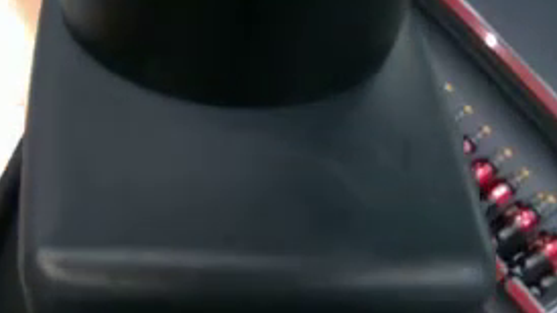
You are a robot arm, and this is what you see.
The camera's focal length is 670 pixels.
Please report the distance between the lens and the spot at (403, 129). Roughly is fine. Say it as you would aloud.
seven centimetres
So how far away from us is the spot at (279, 202) in this picture? Roughly is fine. Say it as you would aloud.
six centimetres
What is the distance between the camera and the spot at (328, 116)? Roughly is fine. Say it as you would aloud.
six centimetres
